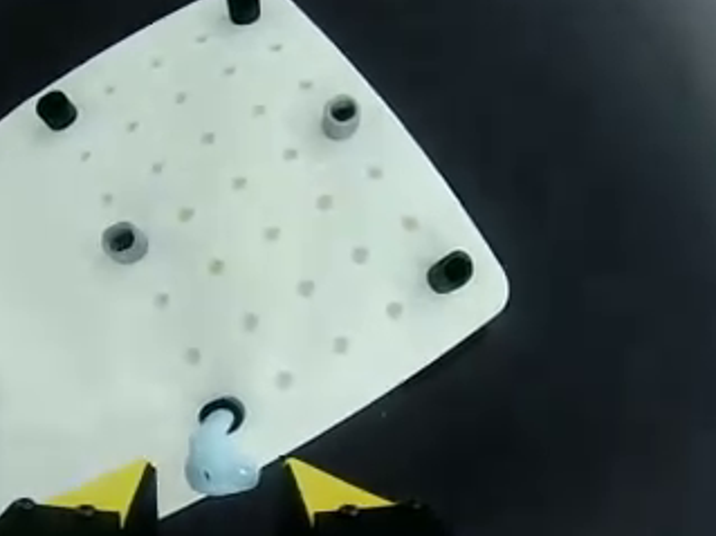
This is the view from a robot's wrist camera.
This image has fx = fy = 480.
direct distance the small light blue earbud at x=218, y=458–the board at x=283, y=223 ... 3 inches.
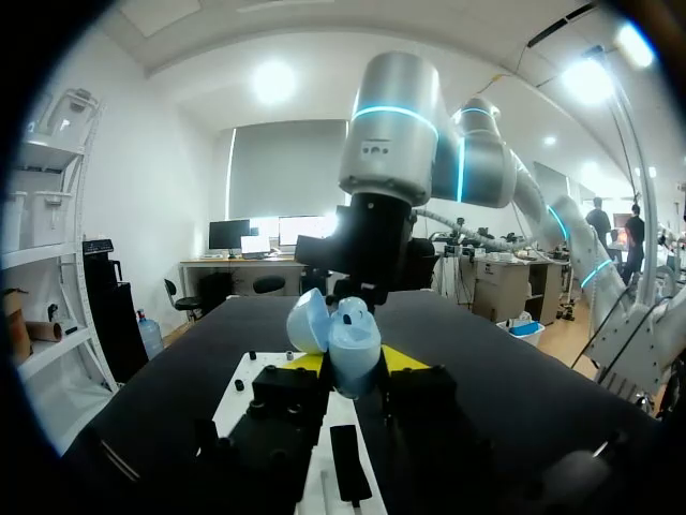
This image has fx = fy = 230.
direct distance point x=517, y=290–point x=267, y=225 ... 102 inches.
